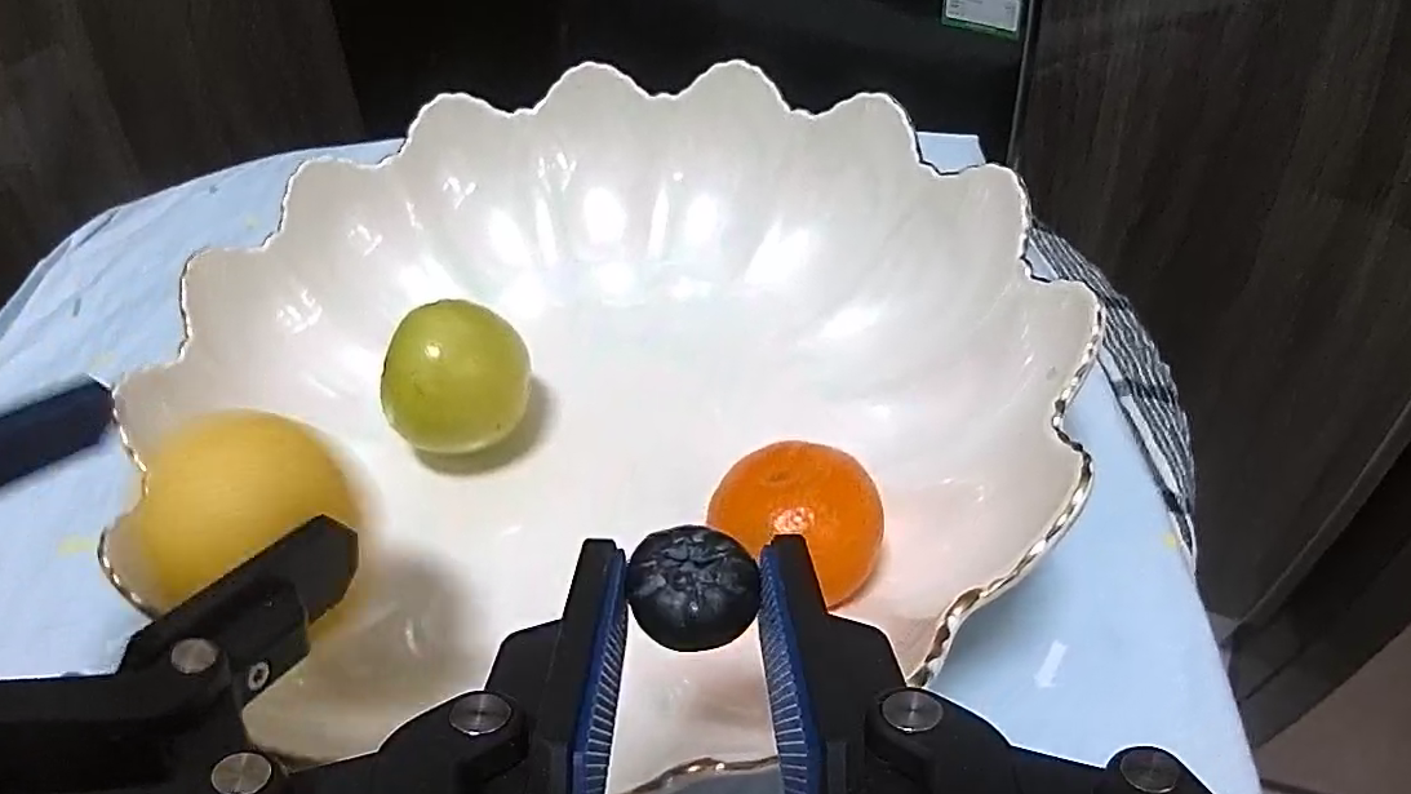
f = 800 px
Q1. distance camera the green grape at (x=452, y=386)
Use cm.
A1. Roughly 22.4 cm.

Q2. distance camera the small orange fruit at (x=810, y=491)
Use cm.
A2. Roughly 18.6 cm.

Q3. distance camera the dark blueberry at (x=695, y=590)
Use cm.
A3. Roughly 11.4 cm.

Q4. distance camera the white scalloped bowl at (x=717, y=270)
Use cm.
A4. Roughly 30.1 cm.

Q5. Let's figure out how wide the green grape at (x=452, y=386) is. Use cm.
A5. The green grape at (x=452, y=386): about 4.5 cm.

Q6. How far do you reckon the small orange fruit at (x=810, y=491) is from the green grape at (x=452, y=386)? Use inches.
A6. It's about 4.2 in.

